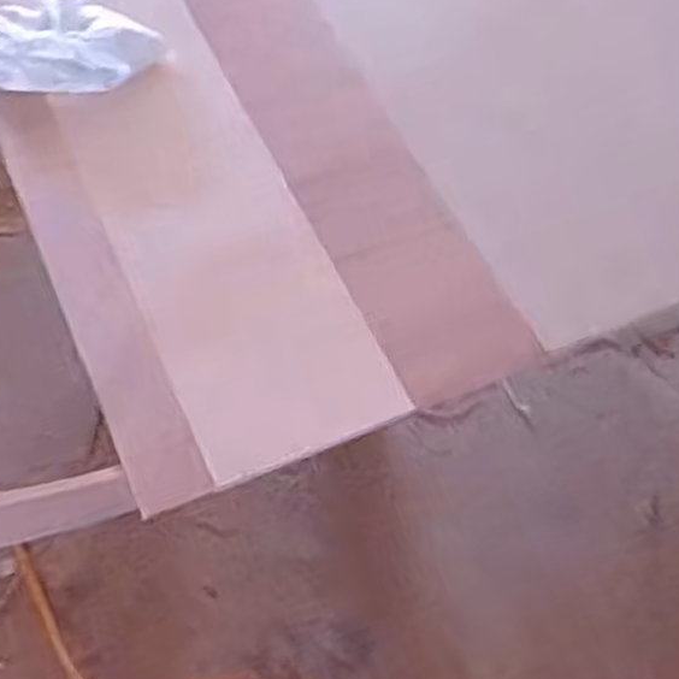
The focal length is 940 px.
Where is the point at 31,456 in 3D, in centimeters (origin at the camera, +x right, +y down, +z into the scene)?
(-58.1, 22.2, 176.5)

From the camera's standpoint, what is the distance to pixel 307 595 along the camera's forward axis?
151.8 cm

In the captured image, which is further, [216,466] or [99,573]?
[99,573]

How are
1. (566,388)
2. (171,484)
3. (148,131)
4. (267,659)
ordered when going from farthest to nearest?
(566,388) → (267,659) → (148,131) → (171,484)

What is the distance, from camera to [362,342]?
737 millimetres

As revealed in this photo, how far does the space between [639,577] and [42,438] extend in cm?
108.9

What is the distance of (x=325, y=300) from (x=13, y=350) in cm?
118.2

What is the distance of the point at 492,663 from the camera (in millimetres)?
1450

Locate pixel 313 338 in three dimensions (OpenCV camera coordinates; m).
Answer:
(-0.020, 0.000, 0.735)

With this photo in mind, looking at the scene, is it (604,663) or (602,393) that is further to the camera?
(602,393)

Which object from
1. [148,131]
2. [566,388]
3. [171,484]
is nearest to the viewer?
[171,484]

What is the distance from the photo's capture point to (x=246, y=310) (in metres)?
0.74

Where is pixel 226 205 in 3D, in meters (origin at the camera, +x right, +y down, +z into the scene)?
(-0.093, -0.111, 0.775)

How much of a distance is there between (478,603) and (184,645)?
1.567ft

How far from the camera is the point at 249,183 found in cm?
79.3

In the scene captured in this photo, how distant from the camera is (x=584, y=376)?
1.66 metres

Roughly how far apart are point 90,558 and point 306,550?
0.36 metres

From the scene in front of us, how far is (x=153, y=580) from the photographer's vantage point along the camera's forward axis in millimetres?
1552

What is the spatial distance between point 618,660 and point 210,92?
1.10m

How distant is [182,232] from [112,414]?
0.16 m

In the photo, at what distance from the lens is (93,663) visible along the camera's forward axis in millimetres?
1516

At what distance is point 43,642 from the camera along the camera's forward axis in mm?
1476

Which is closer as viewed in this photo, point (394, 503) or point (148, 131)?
point (148, 131)
